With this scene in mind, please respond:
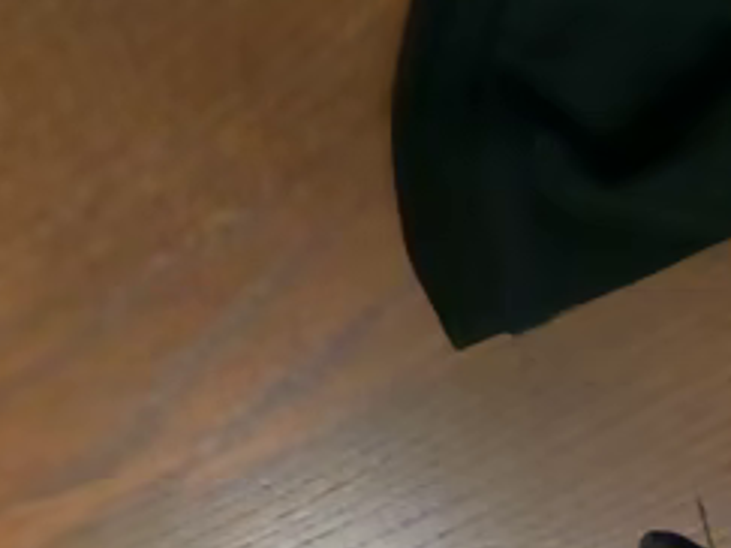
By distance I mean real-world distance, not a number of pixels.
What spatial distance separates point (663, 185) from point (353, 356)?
0.297ft

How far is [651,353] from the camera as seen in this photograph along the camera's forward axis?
0.27 metres

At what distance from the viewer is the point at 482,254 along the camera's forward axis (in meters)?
0.25

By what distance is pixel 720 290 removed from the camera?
267 mm

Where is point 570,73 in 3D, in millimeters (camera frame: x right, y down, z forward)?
(47, -48, 247)

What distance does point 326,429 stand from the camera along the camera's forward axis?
0.920 ft

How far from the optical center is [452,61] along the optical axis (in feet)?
0.83

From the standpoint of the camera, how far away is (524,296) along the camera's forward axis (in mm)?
250

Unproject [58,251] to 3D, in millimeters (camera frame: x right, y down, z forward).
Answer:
(-91, -7, 280)

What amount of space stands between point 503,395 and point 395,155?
0.230 ft

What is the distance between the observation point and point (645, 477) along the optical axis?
27.4cm

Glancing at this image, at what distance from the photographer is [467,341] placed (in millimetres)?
259

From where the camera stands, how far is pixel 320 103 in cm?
26.8

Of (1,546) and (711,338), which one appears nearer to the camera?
(711,338)

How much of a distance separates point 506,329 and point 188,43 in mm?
114

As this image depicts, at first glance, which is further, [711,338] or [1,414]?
[1,414]

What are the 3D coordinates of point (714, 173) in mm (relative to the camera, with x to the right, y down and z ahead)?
(74, -22, 236)

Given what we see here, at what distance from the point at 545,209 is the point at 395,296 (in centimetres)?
5.2

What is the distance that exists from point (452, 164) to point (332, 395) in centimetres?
7.5

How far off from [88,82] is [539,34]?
4.82 inches
